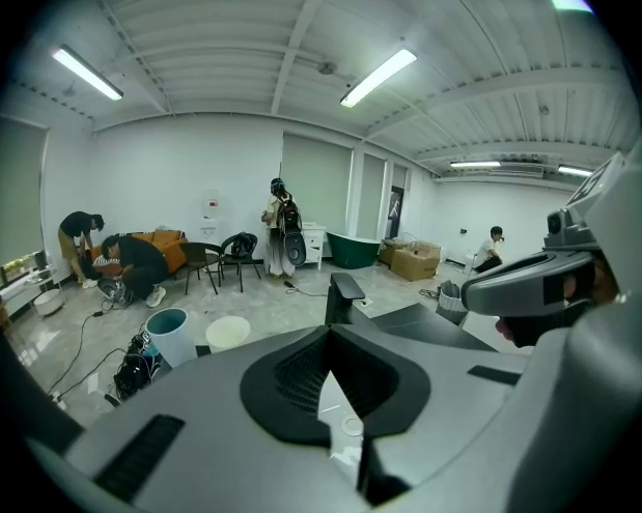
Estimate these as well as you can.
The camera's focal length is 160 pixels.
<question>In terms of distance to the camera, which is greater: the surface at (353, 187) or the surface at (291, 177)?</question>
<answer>Probably the surface at (353, 187).</answer>
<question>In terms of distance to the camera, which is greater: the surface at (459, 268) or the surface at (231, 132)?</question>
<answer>Probably the surface at (459, 268).</answer>
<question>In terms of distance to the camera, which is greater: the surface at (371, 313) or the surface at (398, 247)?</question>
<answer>Probably the surface at (398, 247).</answer>
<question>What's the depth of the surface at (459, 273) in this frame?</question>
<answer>Roughly 299 centimetres.</answer>
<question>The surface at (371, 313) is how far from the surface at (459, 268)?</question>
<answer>I get 349 centimetres.</answer>
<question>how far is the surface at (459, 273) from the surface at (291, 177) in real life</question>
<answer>Looks like 429 centimetres.</answer>
